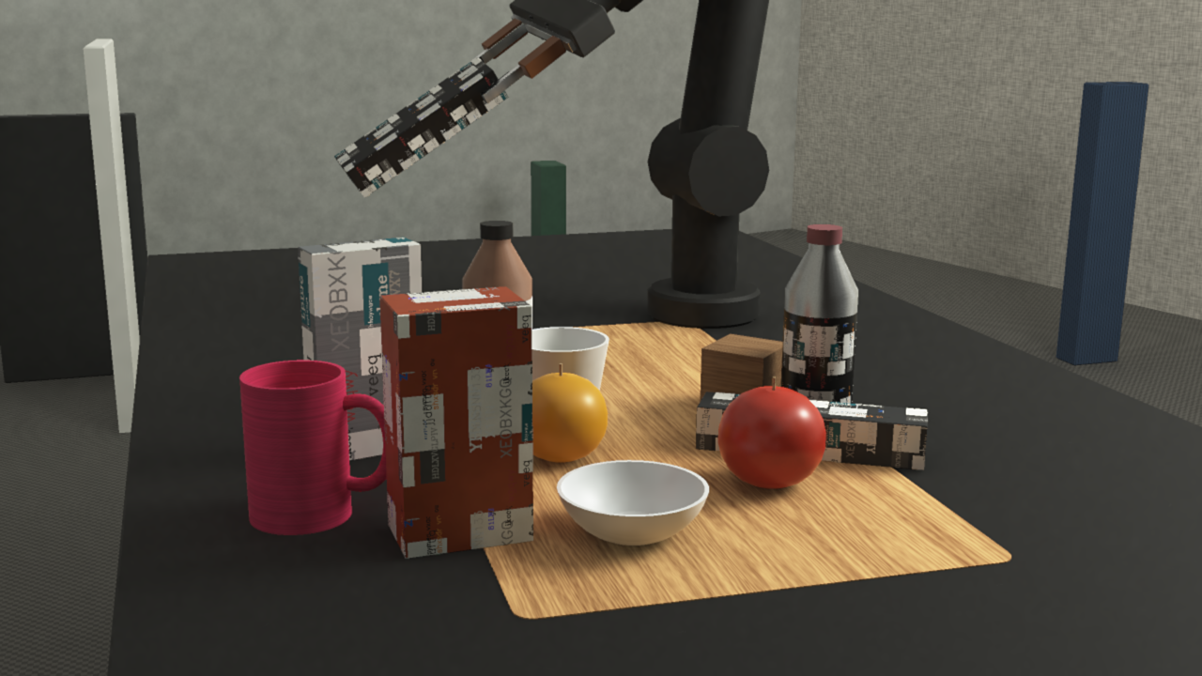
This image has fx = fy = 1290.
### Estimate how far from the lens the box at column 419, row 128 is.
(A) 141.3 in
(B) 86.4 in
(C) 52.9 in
(C) 52.9 in

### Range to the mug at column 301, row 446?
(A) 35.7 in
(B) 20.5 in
(A) 35.7 in

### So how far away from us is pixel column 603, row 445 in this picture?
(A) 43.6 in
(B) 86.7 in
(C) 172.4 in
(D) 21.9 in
(A) 43.6 in

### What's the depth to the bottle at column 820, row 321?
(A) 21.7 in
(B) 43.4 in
(B) 43.4 in

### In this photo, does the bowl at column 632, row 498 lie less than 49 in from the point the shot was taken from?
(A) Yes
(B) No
(A) Yes

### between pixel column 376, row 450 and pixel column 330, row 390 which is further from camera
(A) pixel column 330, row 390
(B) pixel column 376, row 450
(B) pixel column 376, row 450

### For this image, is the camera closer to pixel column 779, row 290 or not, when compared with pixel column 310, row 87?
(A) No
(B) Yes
(B) Yes

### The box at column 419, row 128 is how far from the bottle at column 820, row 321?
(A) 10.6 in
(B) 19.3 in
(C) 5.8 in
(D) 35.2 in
(B) 19.3 in

